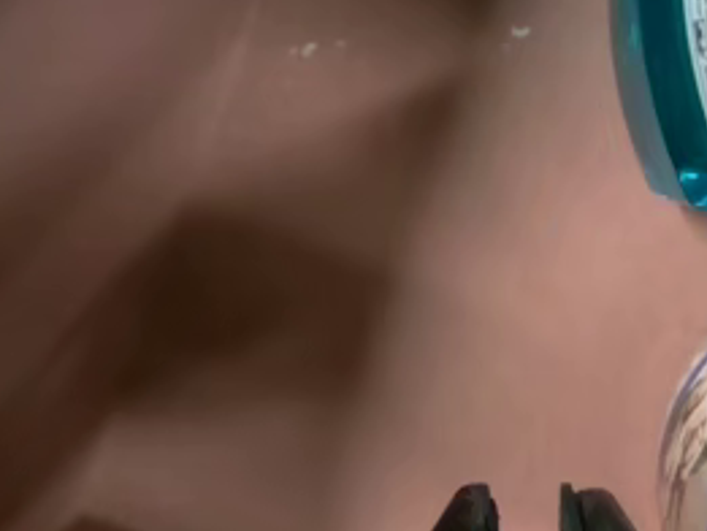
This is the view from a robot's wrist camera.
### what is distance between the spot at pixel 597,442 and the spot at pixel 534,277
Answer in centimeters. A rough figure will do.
Roughly 3 centimeters in a straight line.

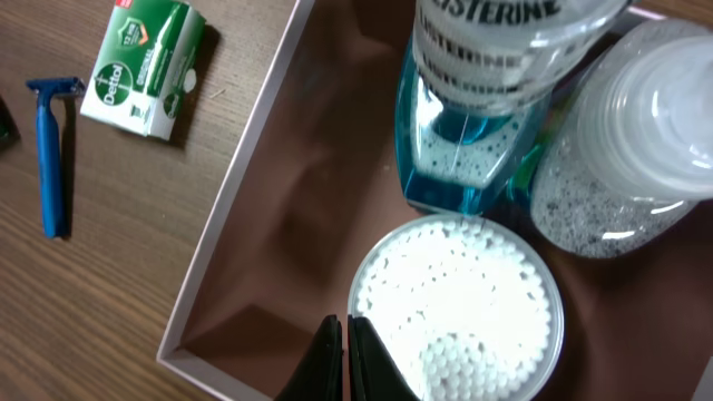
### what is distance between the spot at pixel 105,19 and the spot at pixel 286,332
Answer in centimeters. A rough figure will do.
Roughly 26 centimeters in a straight line.

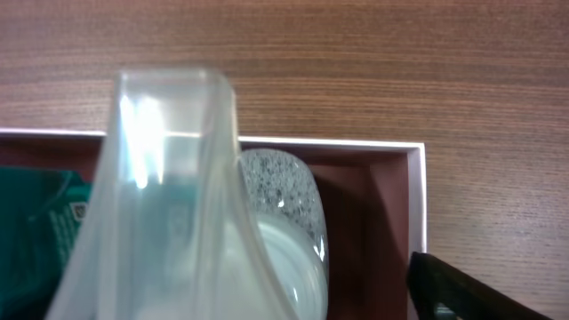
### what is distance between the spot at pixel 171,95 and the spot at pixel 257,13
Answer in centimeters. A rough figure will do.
Roughly 9 centimeters in a straight line.

